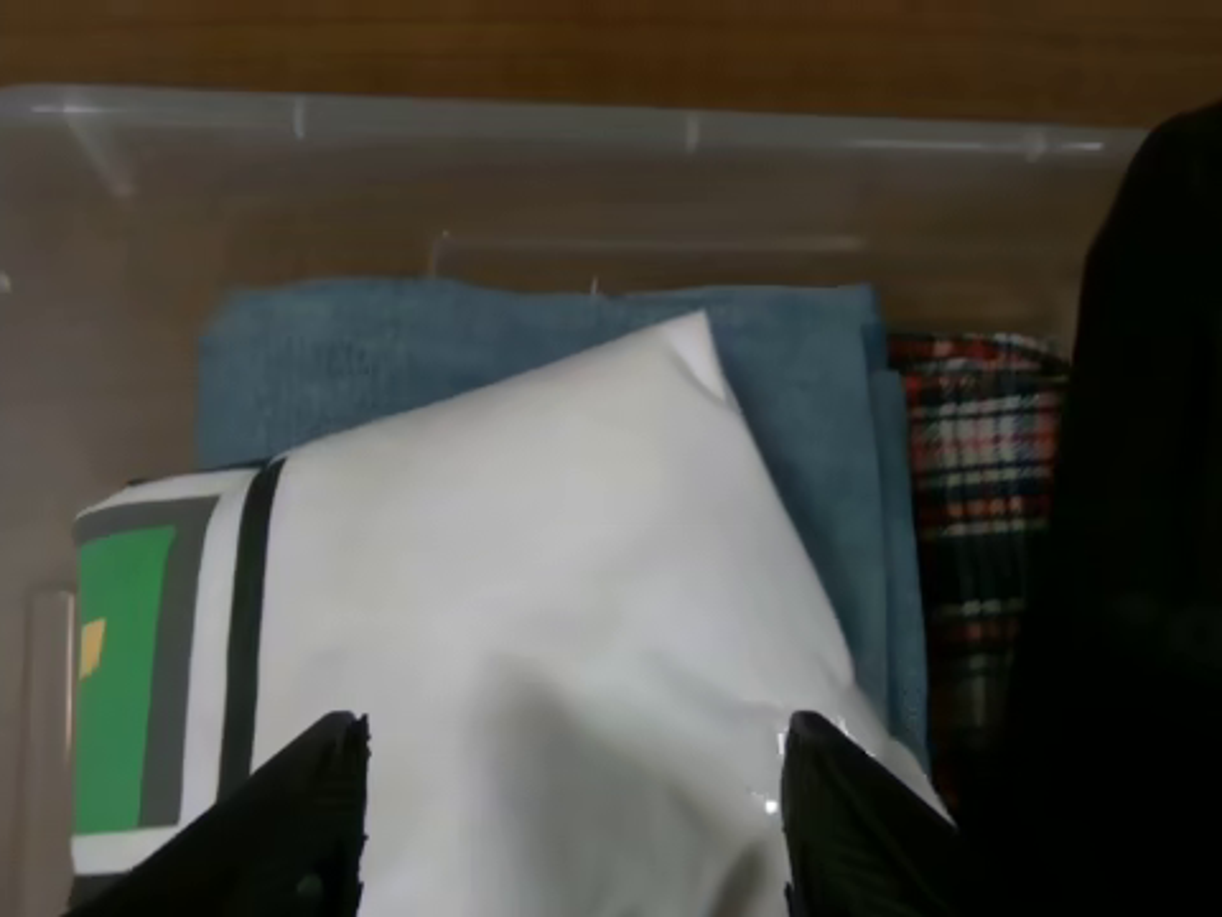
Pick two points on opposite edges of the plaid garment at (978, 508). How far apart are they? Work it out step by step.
Actual span: about 12.6 cm
Edge pixels: (978, 334), (978, 770)
Apparent span = 770 - 334 = 436 px
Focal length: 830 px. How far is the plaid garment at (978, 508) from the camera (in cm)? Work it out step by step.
Depth = focal length * actual span / apparent span = 830 * 12.6 / 436 = 24.0 cm
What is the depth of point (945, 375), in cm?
24.1
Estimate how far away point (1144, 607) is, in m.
0.184
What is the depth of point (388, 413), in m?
0.171
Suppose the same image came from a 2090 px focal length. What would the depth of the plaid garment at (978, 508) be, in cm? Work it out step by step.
Depth = focal length * actual span / apparent span = 2090 * 12.6 / 436 = 60.4 cm
